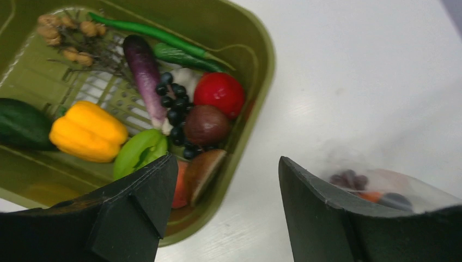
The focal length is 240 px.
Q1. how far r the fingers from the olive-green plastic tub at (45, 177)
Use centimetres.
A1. 25.2 centimetres

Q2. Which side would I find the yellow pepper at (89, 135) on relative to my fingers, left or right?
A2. left

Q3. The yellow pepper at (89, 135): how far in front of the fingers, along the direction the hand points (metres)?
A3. 0.104 metres

